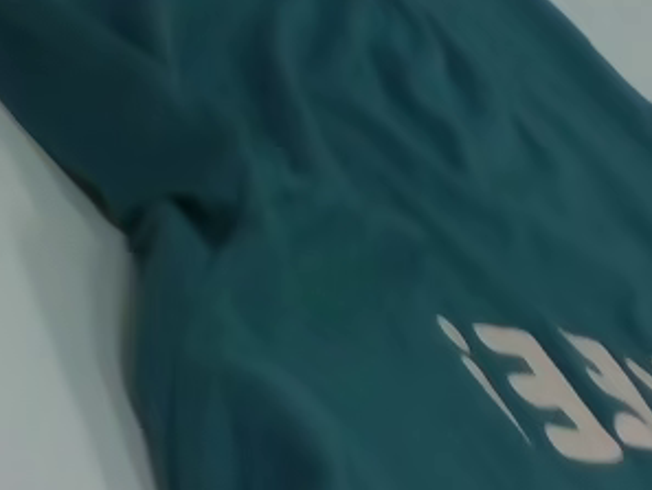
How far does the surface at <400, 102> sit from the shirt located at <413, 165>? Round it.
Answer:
around 5 centimetres
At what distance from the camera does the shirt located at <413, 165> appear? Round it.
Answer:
around 48 centimetres
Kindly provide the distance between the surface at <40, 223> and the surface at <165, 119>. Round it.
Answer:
around 4 centimetres
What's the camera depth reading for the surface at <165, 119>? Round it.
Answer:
around 33 centimetres
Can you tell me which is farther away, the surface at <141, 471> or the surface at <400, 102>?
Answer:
the surface at <400, 102>
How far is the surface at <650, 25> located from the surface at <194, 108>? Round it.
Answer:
around 65 centimetres
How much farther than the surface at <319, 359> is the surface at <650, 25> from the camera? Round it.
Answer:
around 60 centimetres
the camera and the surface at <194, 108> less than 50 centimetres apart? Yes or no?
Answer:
yes
